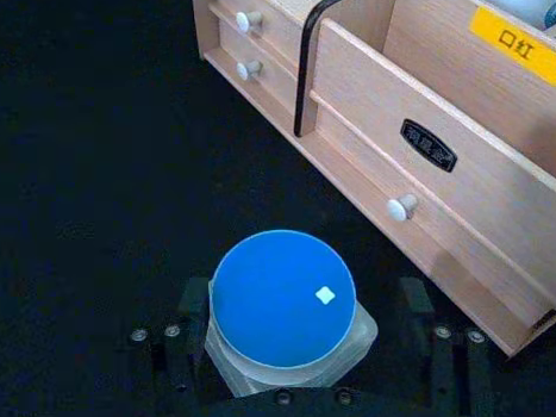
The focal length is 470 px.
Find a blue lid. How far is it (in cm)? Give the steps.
Position in the image: (282, 298)
Edges: (274, 365), (293, 231)
Size in pixels = sqrt((293 - 274)^2 + (365 - 231)^2) = 135 px
Real size: about 5.1 cm
Depth = focal length * real size / size in pixels = 470 * 5.1 / 135 = 17.8 cm
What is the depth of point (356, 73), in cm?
22.8
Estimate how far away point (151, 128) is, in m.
0.301
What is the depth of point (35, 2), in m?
0.388
